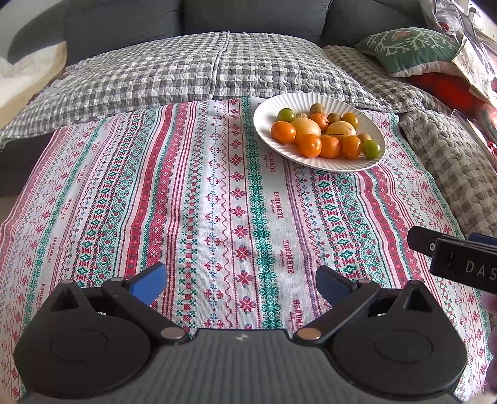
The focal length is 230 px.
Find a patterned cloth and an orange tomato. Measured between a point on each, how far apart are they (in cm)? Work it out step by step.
Patterned cloth: at (182, 185), depth ≈ 29.0 cm
Orange tomato: at (283, 132), depth ≈ 29.9 cm
Difference in the image plane ≈ 15.3 cm
Depth difference = 29.9 - 29.0 = 0.9 cm
Straight-line distance = √(difference in the image plane² + depth difference²) = √(15.3² + 0.9²) = 15.3 cm
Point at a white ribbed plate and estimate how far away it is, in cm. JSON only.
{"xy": [299, 101], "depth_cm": 37.4}
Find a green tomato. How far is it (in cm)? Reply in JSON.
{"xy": [371, 150], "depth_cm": 27.1}
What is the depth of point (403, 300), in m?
0.067
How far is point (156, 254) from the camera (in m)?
0.238
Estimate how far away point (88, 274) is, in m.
0.220
